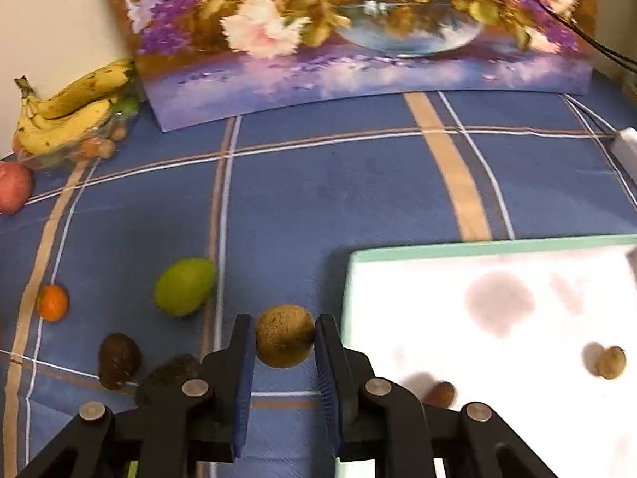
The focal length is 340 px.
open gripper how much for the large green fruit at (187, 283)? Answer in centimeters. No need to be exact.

4 centimeters

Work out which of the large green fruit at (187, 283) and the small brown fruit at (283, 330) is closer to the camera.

the small brown fruit

